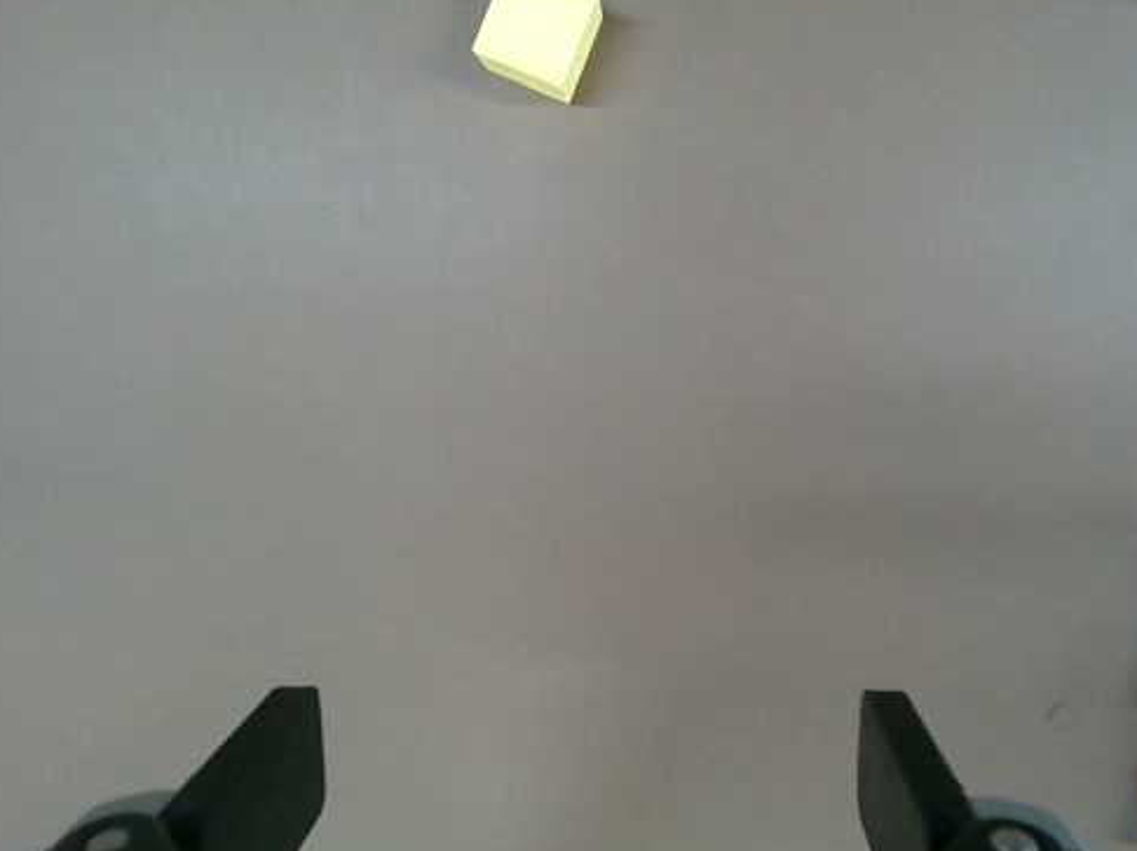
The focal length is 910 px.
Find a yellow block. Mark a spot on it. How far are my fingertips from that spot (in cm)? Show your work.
Where the fingertips would meet: at (590, 743), depth ≈ 16.4 cm
Yellow block: at (538, 31), depth ≈ 56.1 cm
Ahead = object depth − fingertip depth = 56.1 − 16.4 = 39.7 cm
Right of the fingertips ≈ -5.7 cm
Down from the fingertips ≈ -29.0 cm
Total distance = √(ahead² + right² + down²) = √(39.7² + (-5.7)² + (-29.0)²) = 49.5 cm
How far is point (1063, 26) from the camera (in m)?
0.619
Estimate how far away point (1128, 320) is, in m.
0.648
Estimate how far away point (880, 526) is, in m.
0.668
